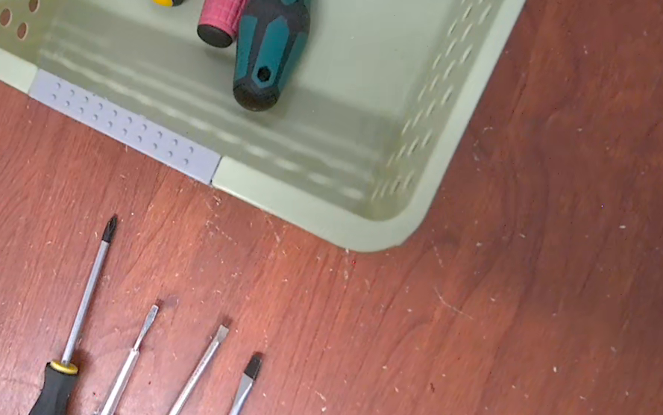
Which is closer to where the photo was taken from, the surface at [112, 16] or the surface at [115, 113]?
The surface at [115, 113].
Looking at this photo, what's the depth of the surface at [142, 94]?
Around 0.247 m.
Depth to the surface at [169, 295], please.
Around 0.243 m.
